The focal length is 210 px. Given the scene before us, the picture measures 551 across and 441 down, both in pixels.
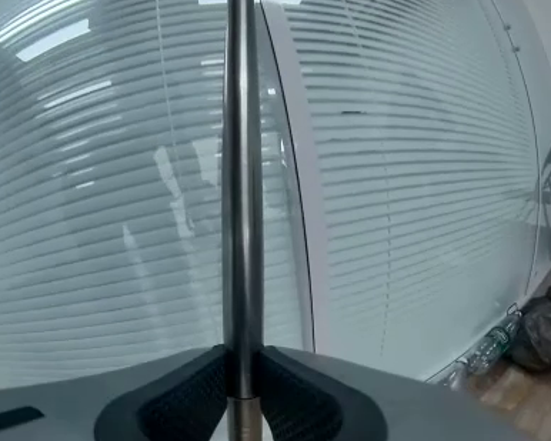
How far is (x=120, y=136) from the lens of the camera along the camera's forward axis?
23.9 centimetres

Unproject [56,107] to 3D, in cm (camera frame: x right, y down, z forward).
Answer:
(-31.0, -17.7, 20.2)

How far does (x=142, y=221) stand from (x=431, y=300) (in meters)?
0.665

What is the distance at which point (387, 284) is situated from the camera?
41.8 centimetres

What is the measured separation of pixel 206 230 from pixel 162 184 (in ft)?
0.296

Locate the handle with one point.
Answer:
(241, 157)

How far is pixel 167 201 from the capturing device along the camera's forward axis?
275 mm

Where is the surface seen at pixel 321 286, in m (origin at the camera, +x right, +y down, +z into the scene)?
(0.077, 0.105, 0.339)

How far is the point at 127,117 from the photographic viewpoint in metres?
0.239

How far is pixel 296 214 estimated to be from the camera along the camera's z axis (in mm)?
329

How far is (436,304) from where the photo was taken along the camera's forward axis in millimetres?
496

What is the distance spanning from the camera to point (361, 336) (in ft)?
1.393

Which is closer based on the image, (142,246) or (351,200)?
(142,246)

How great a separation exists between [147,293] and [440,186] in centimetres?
59.5

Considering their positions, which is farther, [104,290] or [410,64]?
[410,64]

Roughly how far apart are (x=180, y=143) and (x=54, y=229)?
232mm

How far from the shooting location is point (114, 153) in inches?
9.46

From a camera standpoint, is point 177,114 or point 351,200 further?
point 351,200
